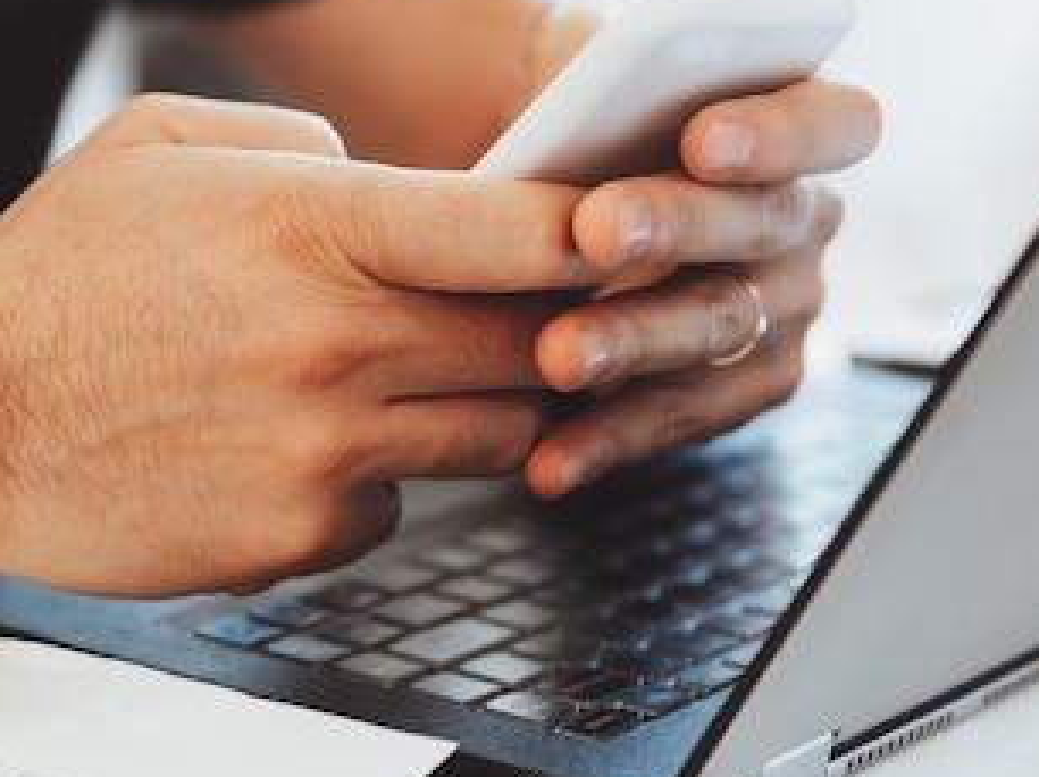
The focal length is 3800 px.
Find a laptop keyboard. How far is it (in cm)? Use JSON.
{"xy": [587, 587], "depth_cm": 98.9}
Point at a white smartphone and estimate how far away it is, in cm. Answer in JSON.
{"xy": [669, 76], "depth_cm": 90.8}
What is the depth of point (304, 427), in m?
0.95
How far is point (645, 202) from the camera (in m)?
0.93
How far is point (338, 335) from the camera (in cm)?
93.8
